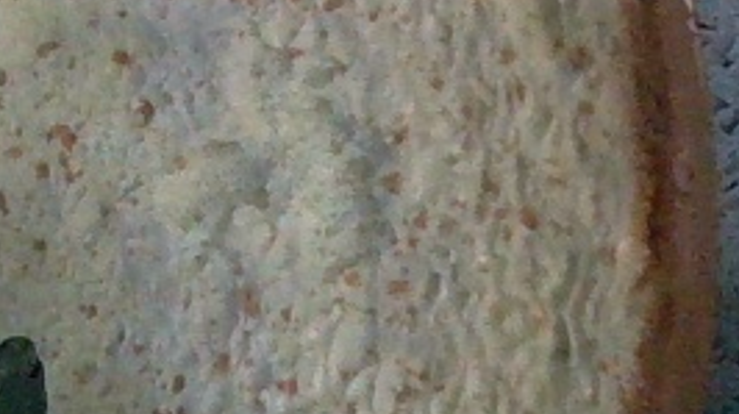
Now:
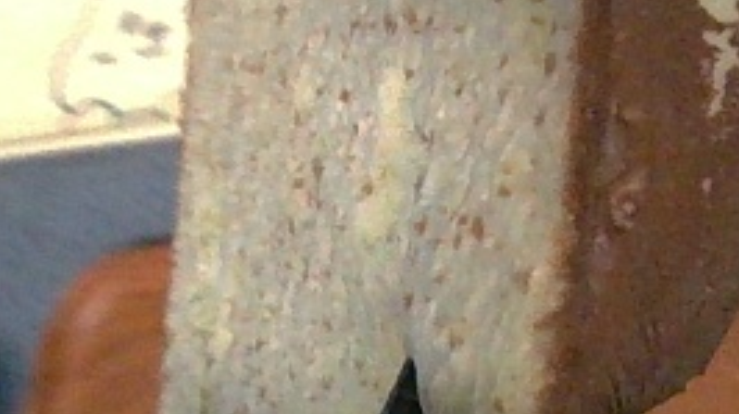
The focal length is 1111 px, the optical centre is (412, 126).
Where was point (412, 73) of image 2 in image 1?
moved
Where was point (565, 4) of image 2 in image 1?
moved
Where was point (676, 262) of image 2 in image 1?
on the gripper
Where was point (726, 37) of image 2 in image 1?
moved
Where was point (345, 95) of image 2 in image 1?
moved
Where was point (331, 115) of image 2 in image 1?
moved
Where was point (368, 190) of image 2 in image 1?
moved
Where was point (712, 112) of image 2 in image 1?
moved
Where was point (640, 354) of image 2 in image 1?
on the gripper
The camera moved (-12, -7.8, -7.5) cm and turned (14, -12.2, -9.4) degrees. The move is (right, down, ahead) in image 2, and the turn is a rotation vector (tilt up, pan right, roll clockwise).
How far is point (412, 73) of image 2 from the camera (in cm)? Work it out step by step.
Match in image 1: it moved, so can't triangulate
Estimated depth ≈ 10.4 cm
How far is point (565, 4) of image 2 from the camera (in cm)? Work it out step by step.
Match in image 1: it moved, so can't triangulate
Estimated depth ≈ 7.7 cm
